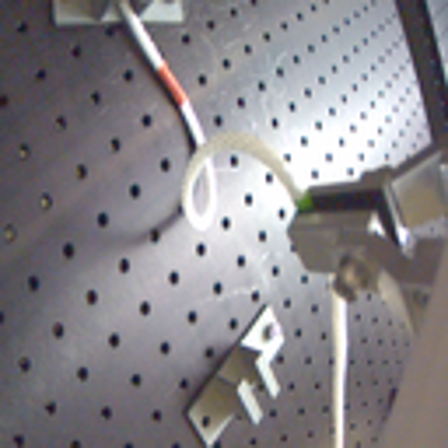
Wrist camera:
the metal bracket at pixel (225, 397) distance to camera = 25.3 centimetres.
